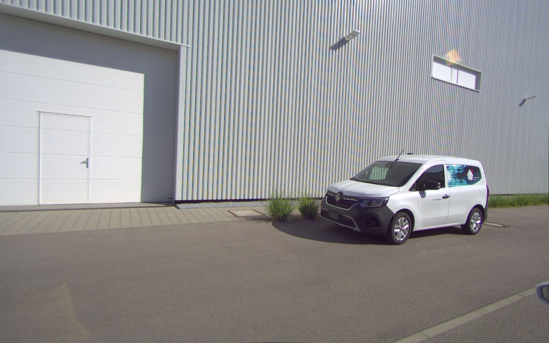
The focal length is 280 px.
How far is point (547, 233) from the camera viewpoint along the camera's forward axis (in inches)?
287

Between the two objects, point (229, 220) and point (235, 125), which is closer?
point (229, 220)

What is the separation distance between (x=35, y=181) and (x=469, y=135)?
18.6 meters

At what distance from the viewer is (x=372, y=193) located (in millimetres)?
5407

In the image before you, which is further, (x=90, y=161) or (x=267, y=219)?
(x=90, y=161)

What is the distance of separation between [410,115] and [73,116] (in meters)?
12.7

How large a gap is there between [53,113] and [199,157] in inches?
146

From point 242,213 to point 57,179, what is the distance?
4851mm

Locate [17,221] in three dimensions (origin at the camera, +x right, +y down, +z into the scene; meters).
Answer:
(-5.04, 0.90, 5.48)

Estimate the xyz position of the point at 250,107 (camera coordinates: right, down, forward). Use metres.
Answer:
(-0.84, -2.02, 9.01)

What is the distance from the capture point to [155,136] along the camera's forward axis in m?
8.30

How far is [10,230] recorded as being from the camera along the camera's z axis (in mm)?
4993

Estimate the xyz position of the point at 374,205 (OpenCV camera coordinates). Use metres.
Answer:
(1.86, 0.59, 5.34)

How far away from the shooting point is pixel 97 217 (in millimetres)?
6089

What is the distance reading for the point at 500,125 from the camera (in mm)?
16888

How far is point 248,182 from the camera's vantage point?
9.15 m

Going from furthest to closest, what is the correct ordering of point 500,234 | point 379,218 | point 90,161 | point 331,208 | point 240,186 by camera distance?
point 240,186
point 90,161
point 500,234
point 331,208
point 379,218

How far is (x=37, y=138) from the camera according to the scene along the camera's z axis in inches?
276

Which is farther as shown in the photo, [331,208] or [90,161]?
[90,161]

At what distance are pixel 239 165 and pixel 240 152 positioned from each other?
1.38 ft

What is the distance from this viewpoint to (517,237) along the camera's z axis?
21.7ft

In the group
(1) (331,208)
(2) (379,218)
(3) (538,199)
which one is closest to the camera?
(2) (379,218)

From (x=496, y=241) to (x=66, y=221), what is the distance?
29.7 ft
